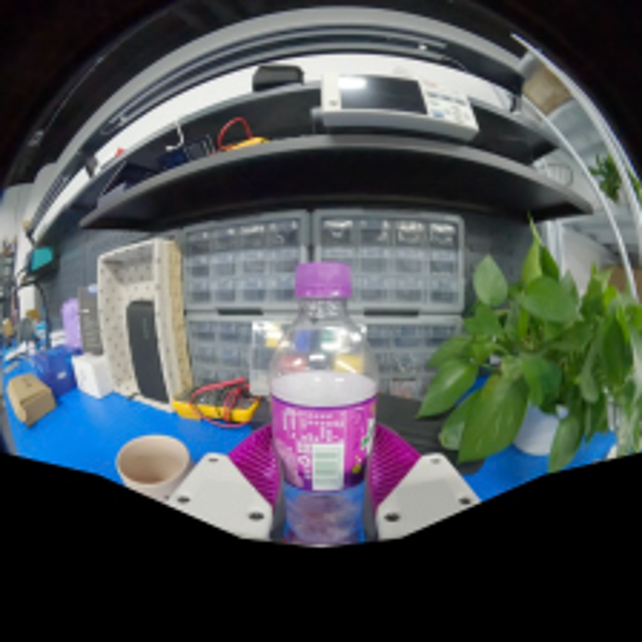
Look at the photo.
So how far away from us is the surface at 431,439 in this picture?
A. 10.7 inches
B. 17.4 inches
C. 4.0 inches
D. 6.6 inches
A.
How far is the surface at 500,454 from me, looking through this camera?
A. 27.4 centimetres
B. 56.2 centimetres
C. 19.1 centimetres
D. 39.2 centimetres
A.
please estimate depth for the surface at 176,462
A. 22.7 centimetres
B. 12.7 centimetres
A.
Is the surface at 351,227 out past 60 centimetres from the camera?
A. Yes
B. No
B.
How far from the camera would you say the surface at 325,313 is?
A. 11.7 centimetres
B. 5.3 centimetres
A.
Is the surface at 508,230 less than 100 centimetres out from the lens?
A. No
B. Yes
B.
